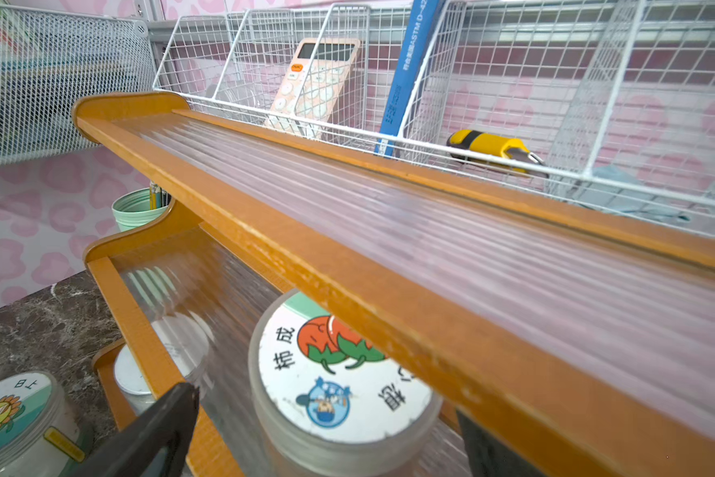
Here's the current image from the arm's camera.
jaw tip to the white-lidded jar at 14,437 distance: 0.314 metres.
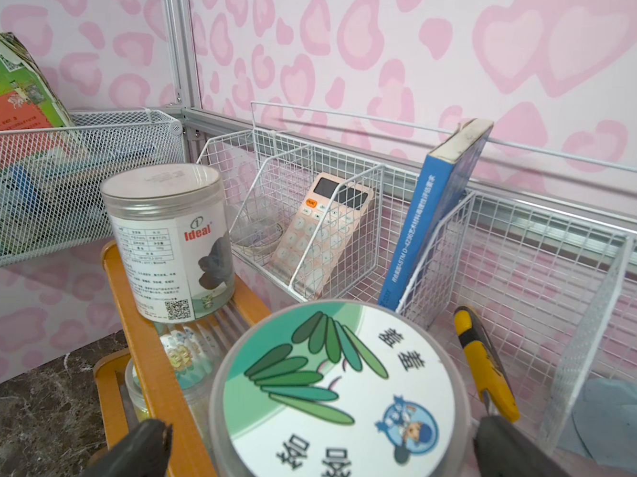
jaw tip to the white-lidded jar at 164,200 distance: 0.181 metres.
